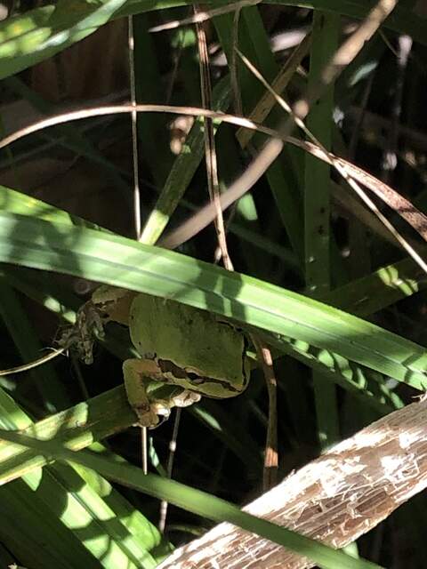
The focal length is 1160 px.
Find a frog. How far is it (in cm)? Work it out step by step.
Position in the image: (172, 353)
Endpoints: (90, 301), (239, 394)
Size in pixels = √((239 - 90)² + (394 - 301)²) = 176 px
Real size ≈ 4.1 cm
Depth = focal length · real size / size in pixels = 1160 · 4.1 / 176 = 27.0 cm
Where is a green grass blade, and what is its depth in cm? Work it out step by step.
Position in the image: (322, 206)
Endpoints: (318, 11), (322, 444)
Size in pixels = √((322 - 318)² + (444 - 11)²) = 433 px
Real size ≈ 9.2 cm
Depth = focal length · real size / size in pixels = 1160 · 9.2 / 433 = 24.6 cm
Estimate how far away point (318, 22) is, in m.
0.244
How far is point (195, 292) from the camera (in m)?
0.204
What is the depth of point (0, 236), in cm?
18.9
